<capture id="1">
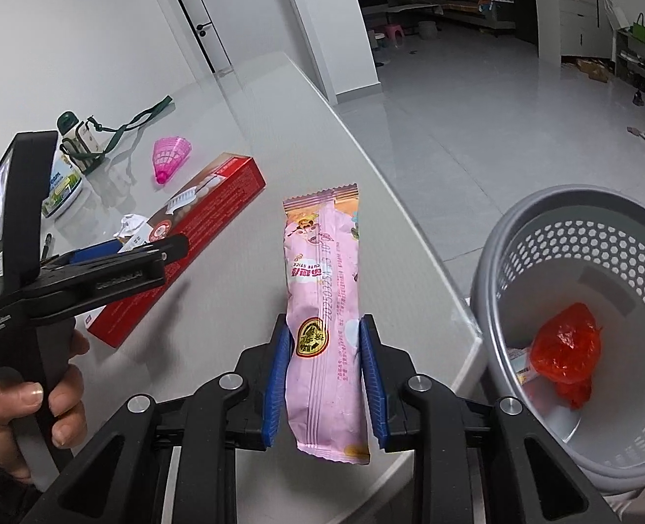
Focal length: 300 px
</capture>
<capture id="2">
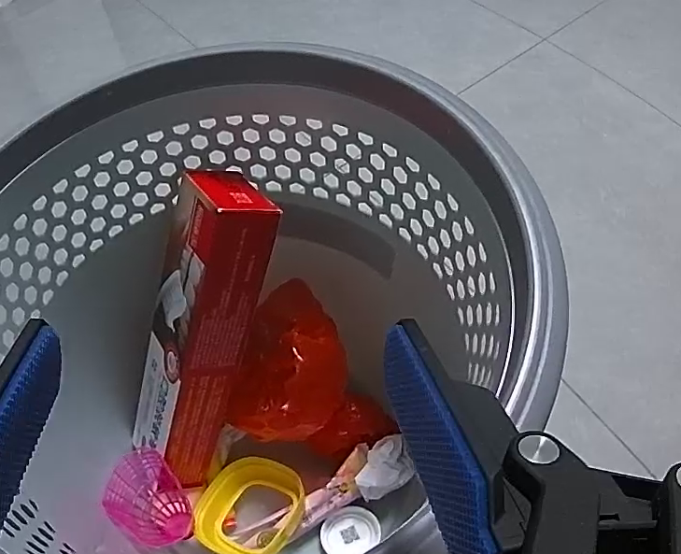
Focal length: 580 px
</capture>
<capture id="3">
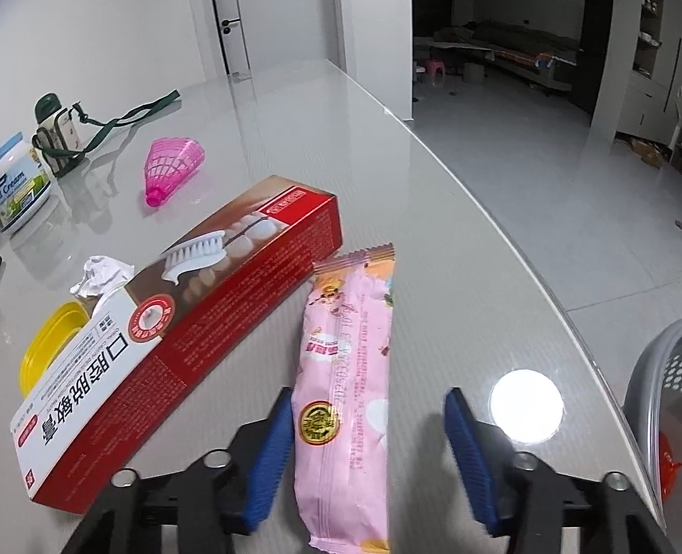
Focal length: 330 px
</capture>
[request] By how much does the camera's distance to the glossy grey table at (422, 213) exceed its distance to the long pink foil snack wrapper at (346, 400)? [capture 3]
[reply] 4.2 inches.
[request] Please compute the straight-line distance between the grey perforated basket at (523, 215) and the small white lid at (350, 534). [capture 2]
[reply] 10.7 inches.
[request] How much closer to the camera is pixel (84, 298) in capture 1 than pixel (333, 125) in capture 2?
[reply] 6.4 inches.
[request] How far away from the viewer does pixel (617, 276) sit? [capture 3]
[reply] 42.3 inches.
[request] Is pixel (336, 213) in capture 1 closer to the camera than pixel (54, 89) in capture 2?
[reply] Yep.
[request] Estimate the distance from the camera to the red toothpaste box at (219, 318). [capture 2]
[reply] 11.8 inches.
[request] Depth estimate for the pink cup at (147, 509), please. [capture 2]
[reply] 12.7 inches.
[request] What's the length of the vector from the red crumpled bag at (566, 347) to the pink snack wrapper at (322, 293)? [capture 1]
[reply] 13.3 inches.
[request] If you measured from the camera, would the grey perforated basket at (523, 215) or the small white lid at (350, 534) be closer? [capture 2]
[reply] The grey perforated basket.
